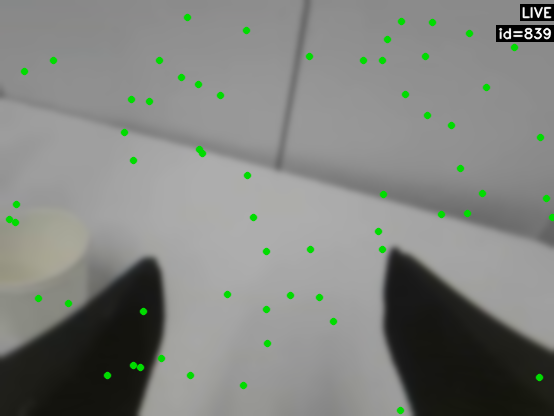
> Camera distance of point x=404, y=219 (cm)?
Around 53.8 cm.
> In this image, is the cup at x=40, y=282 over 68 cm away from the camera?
no
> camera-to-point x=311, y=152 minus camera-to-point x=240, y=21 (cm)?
I'd say 9.0 cm.
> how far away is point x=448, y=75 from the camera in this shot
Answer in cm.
I'd estimate 50.6 cm.
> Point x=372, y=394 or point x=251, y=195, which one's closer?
I'd say point x=372, y=394.
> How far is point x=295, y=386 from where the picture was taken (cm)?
It's roughly 33.6 cm from the lens.
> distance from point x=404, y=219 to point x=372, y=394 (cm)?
Just about 24.8 cm.
